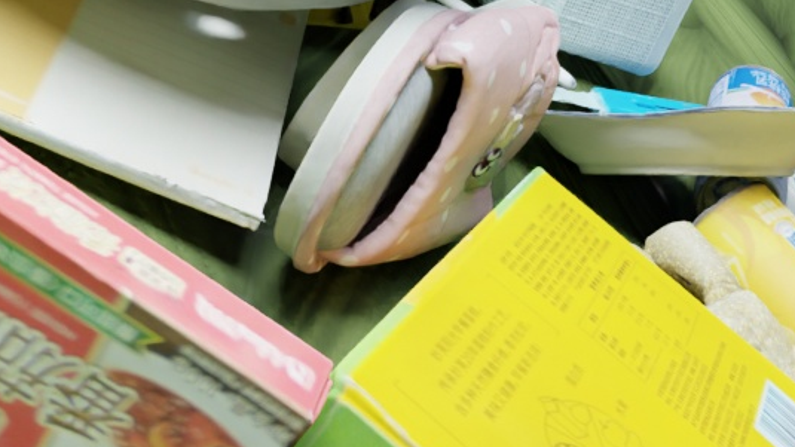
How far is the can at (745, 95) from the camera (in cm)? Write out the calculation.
Endpoints: (778, 74), (696, 205)
Actual span ≈ 9.4 cm
Span in the image = √((778 - 696)² + (205 - 74)²) = 155 px
Focal length ≈ 1360 px
Distance = focal length · actual span / span in the image = 1360 · 9.4 / 155 = 82.5 cm
